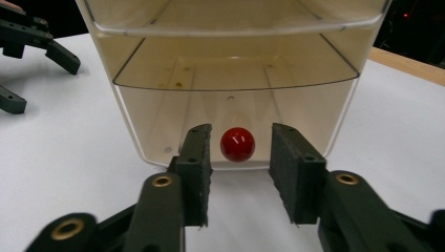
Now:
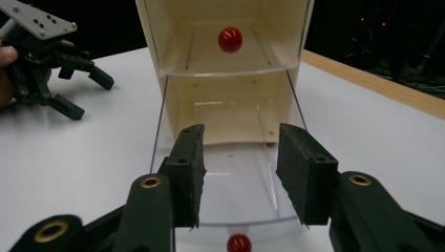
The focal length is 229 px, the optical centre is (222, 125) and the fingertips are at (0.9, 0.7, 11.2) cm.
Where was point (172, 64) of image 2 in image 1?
[129, 17]
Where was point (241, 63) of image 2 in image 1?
[256, 17]
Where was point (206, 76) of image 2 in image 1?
[189, 36]
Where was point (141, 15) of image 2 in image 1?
out of view
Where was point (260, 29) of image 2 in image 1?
out of view
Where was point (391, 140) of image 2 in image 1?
out of view
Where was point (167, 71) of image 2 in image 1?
[114, 28]
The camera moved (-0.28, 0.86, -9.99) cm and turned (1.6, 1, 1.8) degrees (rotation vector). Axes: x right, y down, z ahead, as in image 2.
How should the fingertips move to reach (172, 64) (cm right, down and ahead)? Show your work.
Same point in image 1: (129, 17)
Lens distortion: small
With the camera's turn undone = (129, 17) rotated by (-1.6, -1, -1.8) degrees = (122, 27)
Shift in x = 122 - 172 = -50 px
Pixels from centre = 122 - 222 = -100 px
Depth = (focal length * move right - pixels from centre * move ahead) / shift = (229 * (-0.28) - (-100) * (-9.99)) / (-50) = (-64.12 - 999) / (-50) = -1063.12 / (-50) = 21.3 cm
Right of the camera = (x - centre x) * depth / focal length = (172 - 222) * 21.3 / 229 = -4.7 cm
Down from the camera = (y - centre y) * depth / focal length = (64 - 125) * 21.3 / 229 = -5.7 cm
From the fingertips = (right, down, depth) - fingertips = (-4.7, -5.7, 21.3) - (0.9, 0.7, 11.2) = (-5.6, -6.4, 10.1) cm
Is that point where the fingertips would close? no
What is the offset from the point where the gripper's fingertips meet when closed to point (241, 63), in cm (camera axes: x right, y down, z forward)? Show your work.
Same point in image 1: (256, 17)
Lens distortion: small
With the camera's turn undone = (256, 17) rotated by (-1.6, -1, -1.8) degrees = (248, 24)
Shift in y = 24 - 63 = -39 px
Pixels from centre = 24 - 125 = -101 px
Depth = (focal length * move down - pixels from centre * move ahead) / shift = (229 * 0.86 - (-101) * (-9.99)) / (-39) = (196.94 - 1008.99) / (-39) = -812.05 / (-39) = 20.8 cm
Right of the camera = (x - centre x) * depth / focal length = (241 - 222) * 20.8 / 229 = 1.7 cm
Down from the camera = (y - centre y) * depth / focal length = (63 - 125) * 20.8 / 229 = -5.6 cm
From the fingertips = (right, down, depth) - fingertips = (1.7, -5.6, 20.8) - (0.9, 0.7, 11.2) = (0.8, -6.3, 9.6) cm
Is that point where the fingertips would close? no
